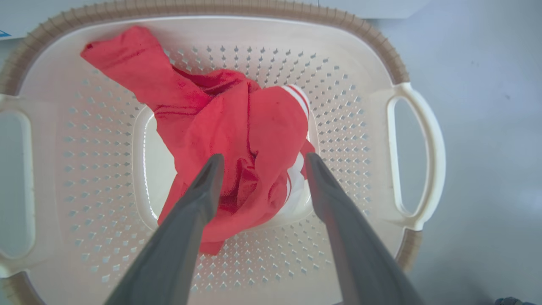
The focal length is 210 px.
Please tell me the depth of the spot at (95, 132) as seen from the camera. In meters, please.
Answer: It's 0.192 m away.
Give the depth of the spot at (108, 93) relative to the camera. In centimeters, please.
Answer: 19.4 cm or so.
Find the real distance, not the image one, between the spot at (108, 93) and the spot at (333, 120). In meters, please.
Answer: Best guess: 0.251 m.
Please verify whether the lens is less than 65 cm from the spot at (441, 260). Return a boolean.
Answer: True
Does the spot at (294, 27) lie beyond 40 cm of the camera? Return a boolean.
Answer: False
